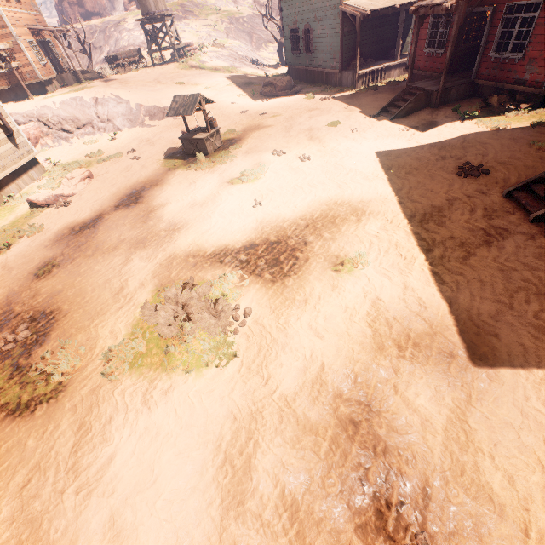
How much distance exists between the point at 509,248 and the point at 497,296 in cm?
151

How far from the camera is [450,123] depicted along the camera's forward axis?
10477 mm

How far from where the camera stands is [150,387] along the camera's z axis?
4.73m

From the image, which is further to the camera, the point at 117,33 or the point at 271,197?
the point at 117,33

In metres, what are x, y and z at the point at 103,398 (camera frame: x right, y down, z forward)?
(-2.92, 2.17, 4.71)

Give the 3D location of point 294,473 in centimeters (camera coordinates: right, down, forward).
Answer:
(28, 261, 355)

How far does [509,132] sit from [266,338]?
10686mm

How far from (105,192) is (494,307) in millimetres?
13330

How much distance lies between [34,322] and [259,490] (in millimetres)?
6329

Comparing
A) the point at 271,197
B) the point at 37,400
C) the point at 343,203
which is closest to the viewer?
the point at 37,400

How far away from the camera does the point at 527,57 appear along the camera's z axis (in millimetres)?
9750

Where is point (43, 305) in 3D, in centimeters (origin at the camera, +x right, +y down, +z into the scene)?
(-566, 81, 675)

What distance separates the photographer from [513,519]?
116 inches

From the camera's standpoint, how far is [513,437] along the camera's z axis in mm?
3465

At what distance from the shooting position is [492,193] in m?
7.19

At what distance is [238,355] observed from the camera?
4898mm

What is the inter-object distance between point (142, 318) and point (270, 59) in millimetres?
41550

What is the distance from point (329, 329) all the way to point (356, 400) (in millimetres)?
1280

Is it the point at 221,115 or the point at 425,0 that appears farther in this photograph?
the point at 221,115

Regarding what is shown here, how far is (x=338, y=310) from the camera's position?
17.1ft

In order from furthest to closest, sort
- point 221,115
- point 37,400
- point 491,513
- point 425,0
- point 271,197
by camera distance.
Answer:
point 221,115, point 425,0, point 271,197, point 37,400, point 491,513

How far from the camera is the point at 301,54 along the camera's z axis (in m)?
21.1

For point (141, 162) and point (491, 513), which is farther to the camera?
point (141, 162)
